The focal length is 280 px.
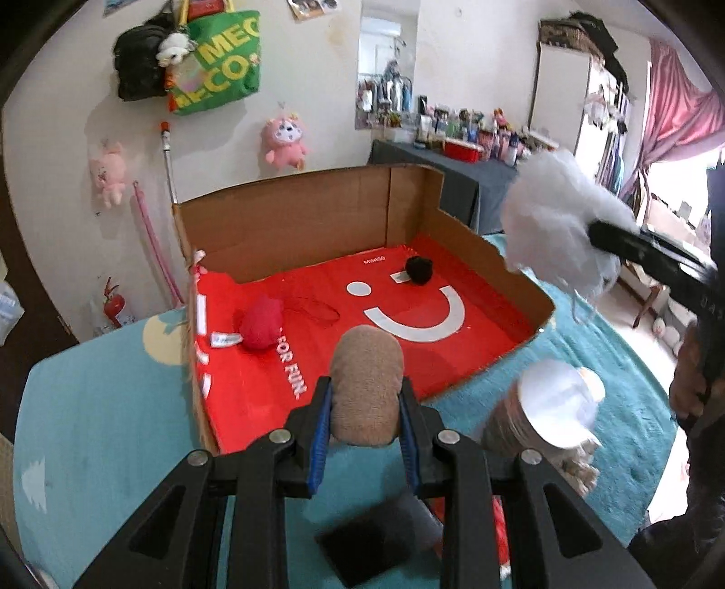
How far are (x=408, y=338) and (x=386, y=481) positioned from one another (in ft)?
0.52

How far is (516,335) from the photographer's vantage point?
309 mm

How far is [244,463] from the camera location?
0.06m

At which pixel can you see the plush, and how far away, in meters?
(366, 390), 0.102 meters

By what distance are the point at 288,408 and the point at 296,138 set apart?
1066 mm

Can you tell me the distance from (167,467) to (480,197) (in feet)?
3.04

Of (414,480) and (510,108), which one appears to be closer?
(414,480)

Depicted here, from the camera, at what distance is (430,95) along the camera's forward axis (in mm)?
1060

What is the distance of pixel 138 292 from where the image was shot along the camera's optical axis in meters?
1.05

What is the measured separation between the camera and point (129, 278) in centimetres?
98.6

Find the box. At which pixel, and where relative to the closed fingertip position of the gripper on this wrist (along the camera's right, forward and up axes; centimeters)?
[317, 218], offset (-6.1, 22.4, 16.5)

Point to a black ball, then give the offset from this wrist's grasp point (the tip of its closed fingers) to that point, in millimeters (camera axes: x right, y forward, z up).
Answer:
[419, 270], offset (78, 241, 95)

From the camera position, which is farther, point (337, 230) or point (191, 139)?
point (191, 139)

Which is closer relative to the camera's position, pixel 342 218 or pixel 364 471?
pixel 364 471

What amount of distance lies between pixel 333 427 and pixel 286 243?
0.31 m

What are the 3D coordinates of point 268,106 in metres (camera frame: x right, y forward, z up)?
(-0.380, 0.842, 0.839)

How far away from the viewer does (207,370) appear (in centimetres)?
22.3

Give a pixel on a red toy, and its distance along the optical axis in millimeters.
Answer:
(261, 324), 274 millimeters

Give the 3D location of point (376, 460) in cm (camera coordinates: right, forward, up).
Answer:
(1.1, 21.1, -12.3)

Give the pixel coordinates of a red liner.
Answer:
(408, 358)

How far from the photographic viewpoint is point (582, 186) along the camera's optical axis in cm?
11.2

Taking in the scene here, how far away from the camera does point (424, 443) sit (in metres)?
0.08
